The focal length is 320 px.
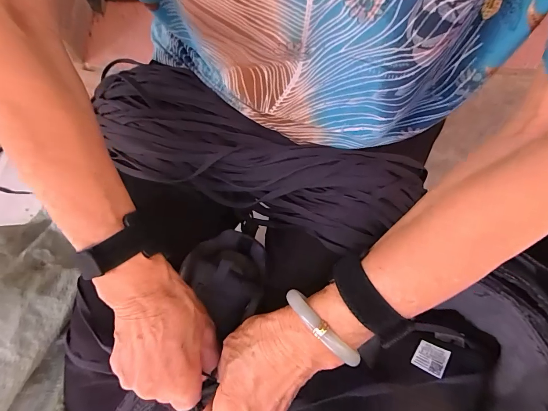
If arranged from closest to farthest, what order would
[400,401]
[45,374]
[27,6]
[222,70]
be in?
1. [27,6]
2. [400,401]
3. [222,70]
4. [45,374]

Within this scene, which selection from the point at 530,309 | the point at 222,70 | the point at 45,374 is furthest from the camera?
the point at 45,374

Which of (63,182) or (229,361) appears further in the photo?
(229,361)

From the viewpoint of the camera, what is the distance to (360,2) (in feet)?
0.664

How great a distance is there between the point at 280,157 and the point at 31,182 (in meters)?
0.199

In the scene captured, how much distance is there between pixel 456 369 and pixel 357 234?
0.139 m

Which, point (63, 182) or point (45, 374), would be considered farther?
point (45, 374)

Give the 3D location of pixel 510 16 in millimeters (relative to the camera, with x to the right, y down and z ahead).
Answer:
(127, -102, 171)

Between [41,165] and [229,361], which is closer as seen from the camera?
[41,165]

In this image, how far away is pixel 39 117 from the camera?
19.7cm

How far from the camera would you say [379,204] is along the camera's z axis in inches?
11.55

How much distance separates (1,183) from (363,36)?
0.871 metres

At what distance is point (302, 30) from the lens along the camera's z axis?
0.233 meters

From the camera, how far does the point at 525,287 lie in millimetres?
240

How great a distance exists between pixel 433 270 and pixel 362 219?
0.423ft

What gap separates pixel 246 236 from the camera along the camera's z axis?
379 millimetres

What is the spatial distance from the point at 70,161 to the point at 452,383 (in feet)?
1.110

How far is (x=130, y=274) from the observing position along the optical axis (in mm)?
228

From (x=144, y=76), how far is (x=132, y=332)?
26.0cm

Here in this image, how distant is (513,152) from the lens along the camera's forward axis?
17.0 cm

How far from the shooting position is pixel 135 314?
23.6 cm

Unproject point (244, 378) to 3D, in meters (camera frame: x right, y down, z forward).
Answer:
(-0.021, 0.124, 0.228)

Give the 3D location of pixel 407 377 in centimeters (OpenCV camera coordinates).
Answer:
(11.8, 15.3, 28.1)
